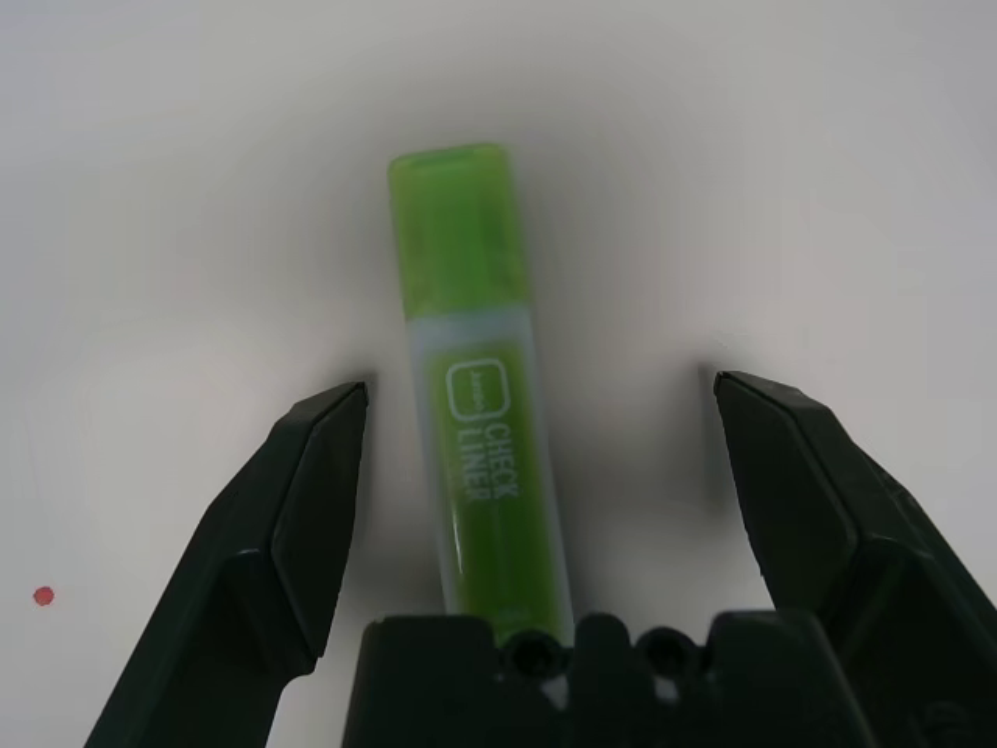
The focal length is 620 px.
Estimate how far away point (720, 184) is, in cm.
12.4
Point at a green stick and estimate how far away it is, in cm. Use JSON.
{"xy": [472, 423], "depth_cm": 11.5}
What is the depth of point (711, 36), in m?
0.125
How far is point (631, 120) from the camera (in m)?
0.125
